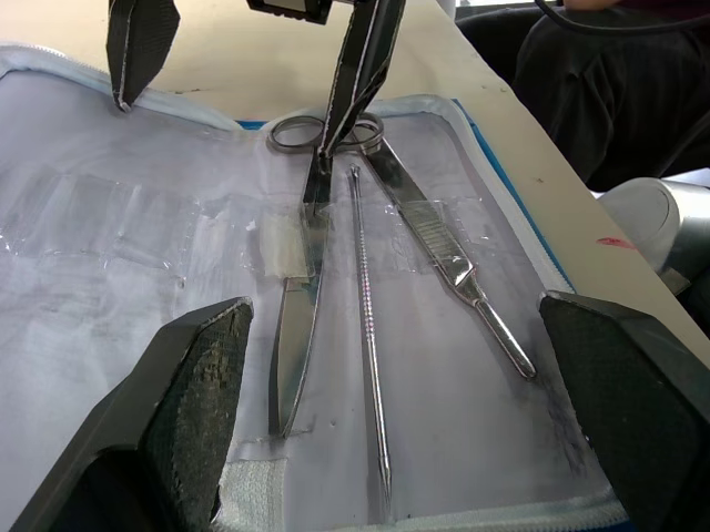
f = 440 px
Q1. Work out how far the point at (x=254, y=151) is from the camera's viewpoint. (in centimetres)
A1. 16.3

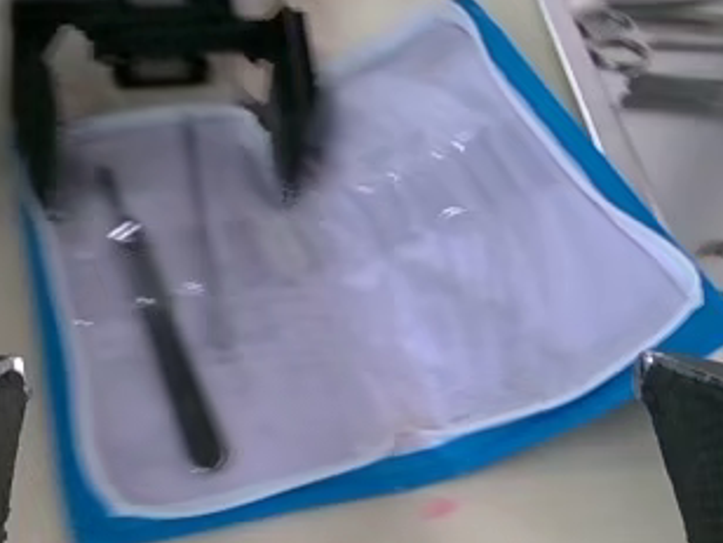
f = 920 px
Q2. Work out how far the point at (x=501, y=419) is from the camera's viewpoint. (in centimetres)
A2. 24.4

